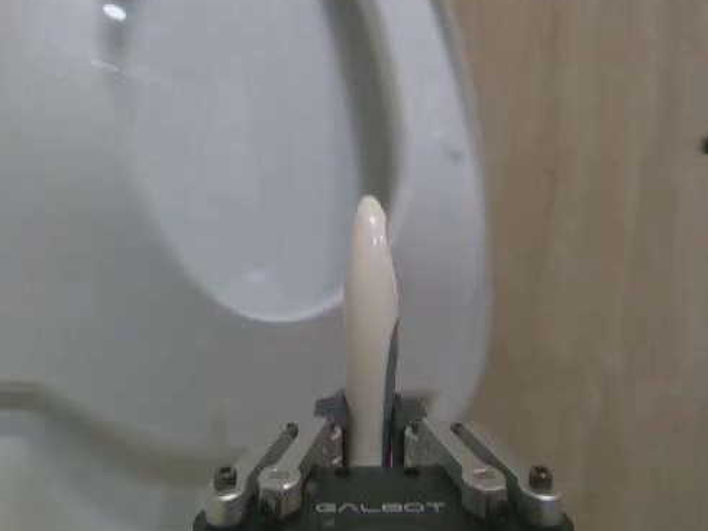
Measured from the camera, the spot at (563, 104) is 73.3 cm away.
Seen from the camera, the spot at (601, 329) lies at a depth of 66.4 cm.
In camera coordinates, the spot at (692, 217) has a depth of 60.4 cm.
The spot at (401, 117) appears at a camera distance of 36.1 cm.
